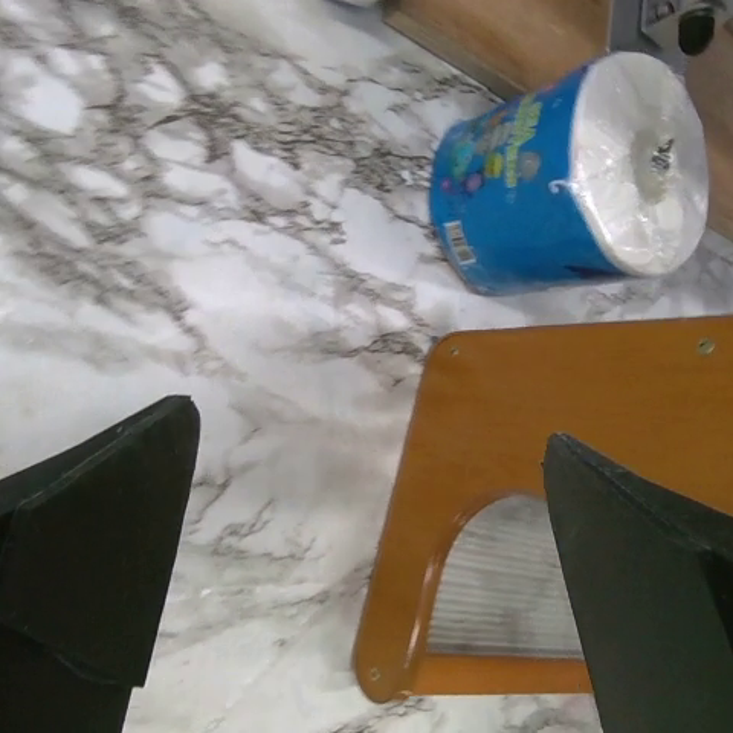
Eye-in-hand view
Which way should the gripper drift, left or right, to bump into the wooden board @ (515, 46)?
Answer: right
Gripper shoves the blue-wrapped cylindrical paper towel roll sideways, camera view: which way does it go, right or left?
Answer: right
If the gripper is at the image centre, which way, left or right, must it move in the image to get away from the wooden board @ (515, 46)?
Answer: left
